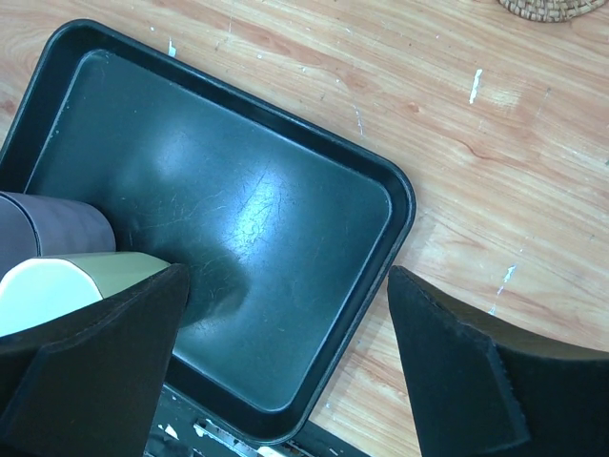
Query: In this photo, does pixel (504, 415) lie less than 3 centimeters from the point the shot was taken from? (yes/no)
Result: no
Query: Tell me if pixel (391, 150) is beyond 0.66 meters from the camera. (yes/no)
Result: no
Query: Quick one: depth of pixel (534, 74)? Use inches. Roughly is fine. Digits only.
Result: 11
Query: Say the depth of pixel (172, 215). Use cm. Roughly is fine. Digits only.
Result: 32
